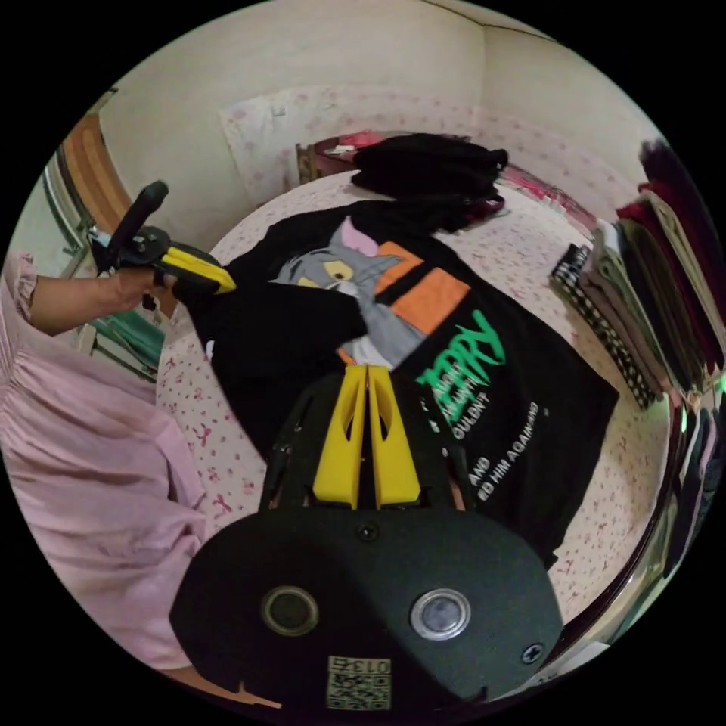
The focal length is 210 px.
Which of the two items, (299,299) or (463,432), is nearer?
(463,432)

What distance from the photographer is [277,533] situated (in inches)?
1.66

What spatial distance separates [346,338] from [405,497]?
228mm

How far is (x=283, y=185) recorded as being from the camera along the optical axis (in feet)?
4.389

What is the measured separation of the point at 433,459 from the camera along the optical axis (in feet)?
0.223

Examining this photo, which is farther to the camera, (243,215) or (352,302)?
(243,215)

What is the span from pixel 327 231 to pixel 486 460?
471 mm

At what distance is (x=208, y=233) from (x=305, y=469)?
84.38 inches

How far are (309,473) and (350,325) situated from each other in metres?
0.230

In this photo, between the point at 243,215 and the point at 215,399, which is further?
the point at 243,215

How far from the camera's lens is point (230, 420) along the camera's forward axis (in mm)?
234

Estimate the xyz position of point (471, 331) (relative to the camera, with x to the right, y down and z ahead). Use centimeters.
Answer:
(15.0, -4.9, 26.7)

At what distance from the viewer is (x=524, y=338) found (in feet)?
0.829

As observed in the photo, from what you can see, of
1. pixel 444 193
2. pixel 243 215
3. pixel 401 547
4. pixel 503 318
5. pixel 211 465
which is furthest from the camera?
pixel 243 215

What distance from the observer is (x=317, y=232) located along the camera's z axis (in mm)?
379

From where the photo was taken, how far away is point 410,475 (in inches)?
2.50

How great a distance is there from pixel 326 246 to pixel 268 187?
173.8 centimetres

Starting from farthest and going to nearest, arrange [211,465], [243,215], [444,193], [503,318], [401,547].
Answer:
[243,215]
[444,193]
[503,318]
[211,465]
[401,547]

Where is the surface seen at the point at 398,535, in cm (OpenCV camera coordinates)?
(0.9, 4.3, 4.3)

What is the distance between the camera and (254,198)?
129.9 cm

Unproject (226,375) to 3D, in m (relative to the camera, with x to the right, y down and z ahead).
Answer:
(-0.187, 0.011, 0.254)

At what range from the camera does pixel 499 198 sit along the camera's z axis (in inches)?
16.17

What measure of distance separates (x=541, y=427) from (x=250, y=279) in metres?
0.507
